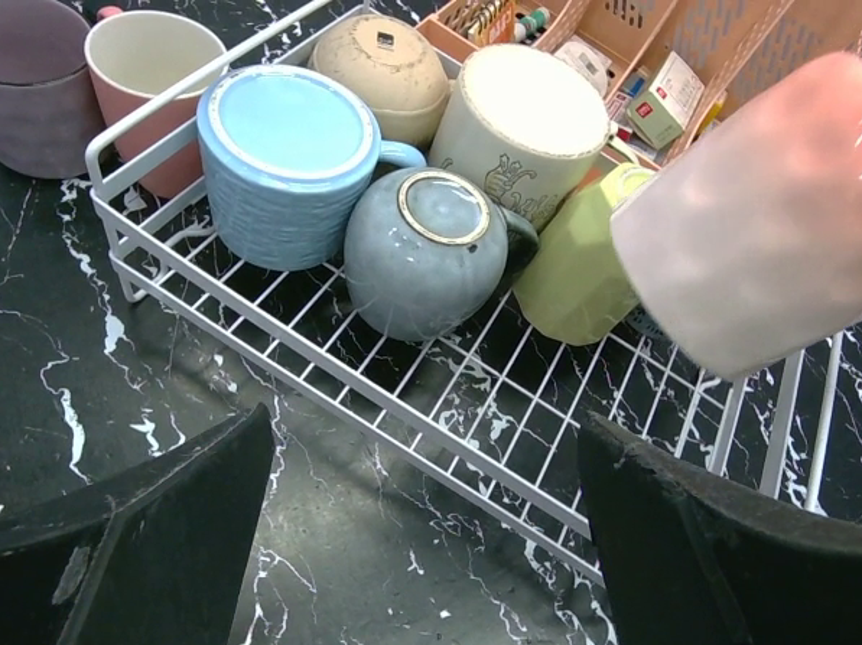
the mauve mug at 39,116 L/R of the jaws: left
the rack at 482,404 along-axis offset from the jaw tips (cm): 15.7
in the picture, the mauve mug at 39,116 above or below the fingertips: above
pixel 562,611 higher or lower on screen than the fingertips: lower
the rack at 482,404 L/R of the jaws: right
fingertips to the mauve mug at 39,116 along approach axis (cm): 25.5
